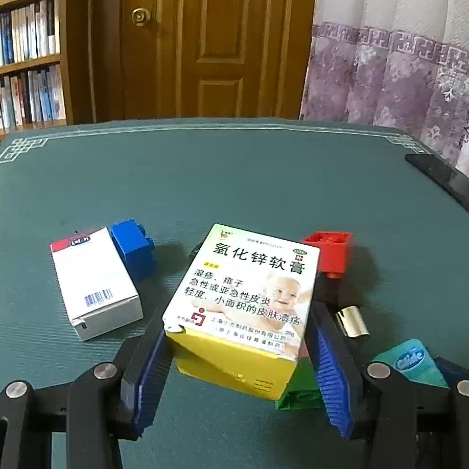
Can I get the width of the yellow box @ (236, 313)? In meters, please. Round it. 0.04 m
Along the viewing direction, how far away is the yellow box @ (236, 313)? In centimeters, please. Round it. 10 cm
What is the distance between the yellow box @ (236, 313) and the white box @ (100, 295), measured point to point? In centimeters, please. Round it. 11 cm
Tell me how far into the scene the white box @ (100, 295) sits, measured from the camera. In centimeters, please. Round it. 18 cm
